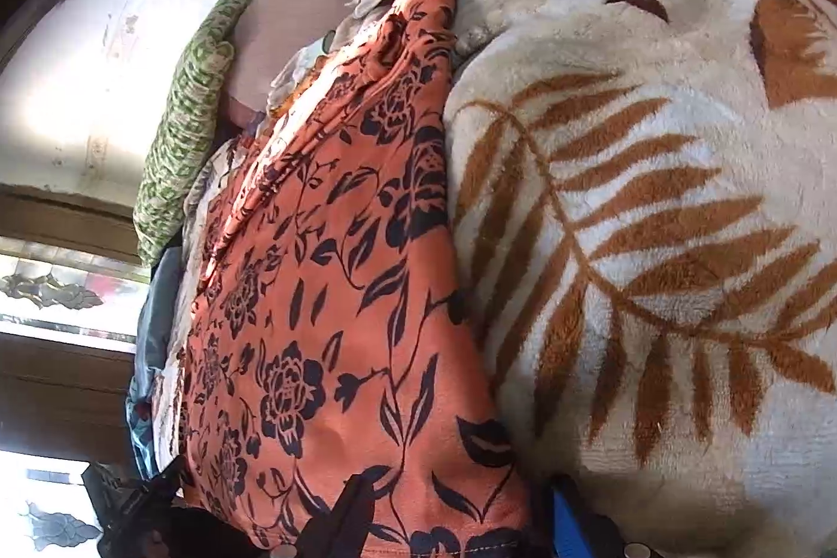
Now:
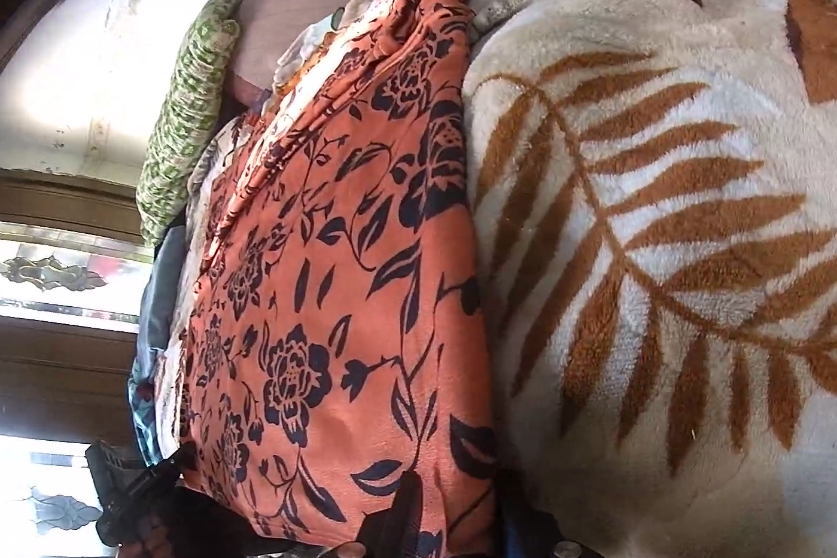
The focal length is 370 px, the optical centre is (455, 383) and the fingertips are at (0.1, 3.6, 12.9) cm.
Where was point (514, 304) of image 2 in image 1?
[490, 316]
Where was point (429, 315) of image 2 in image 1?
[415, 329]
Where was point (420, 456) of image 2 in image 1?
[406, 461]
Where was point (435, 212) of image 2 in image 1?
[419, 232]
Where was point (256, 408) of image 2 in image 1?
[254, 423]
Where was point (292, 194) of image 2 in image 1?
[286, 216]
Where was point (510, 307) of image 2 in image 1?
[487, 319]
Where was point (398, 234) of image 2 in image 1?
[385, 253]
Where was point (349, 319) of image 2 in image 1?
[341, 335]
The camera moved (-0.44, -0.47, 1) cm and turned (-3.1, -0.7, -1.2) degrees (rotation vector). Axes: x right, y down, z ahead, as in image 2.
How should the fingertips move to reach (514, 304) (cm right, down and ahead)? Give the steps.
Match in image 1: (490, 316)
Lens distortion: small
Without the rotation = (490, 316) rotated by (3.1, 0.7, 1.2) degrees = (497, 296)
Shift in x = 497 - 514 = -17 px
Pixels from centre = 497 - 455 = 42 px
Depth = (focal length * move right - pixels from centre * move ahead) / shift = (370 * (-0.44) - 42 * 1) / (-17) = (-162.8 - 42) / (-17) = -204.8 / (-17) = 12.0 cm
Right of the camera = (x - centre x) * depth / focal length = (514 - 455) * 12.0 / 370 = 1.9 cm
Down from the camera = (y - centre y) * depth / focal length = (304 - 383) * 12.0 / 370 = -2.6 cm
Offset = (right, down, depth) - fingertips = (1.9, -2.6, 12.0) - (0.1, 3.6, 12.9) = (1.8, -6.2, -0.9) cm
Between the fingers? no
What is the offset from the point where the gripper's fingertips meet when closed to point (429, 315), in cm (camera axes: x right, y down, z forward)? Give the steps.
Match in image 1: (415, 329)
Lens distortion: too large to triangulate
Depth by eye ≈ 11.6 cm
Right of the camera = (x - centre x) * depth / focal length = (429 - 455) * 11.6 / 370 = -0.8 cm
Down from the camera = (y - centre y) * depth / focal length = (315 - 383) * 11.6 / 370 = -2.1 cm
Offset = (right, down, depth) - fingertips = (-0.8, -2.1, 11.6) - (0.1, 3.6, 12.9) = (-0.9, -5.7, -1.3) cm
Between the fingers? no
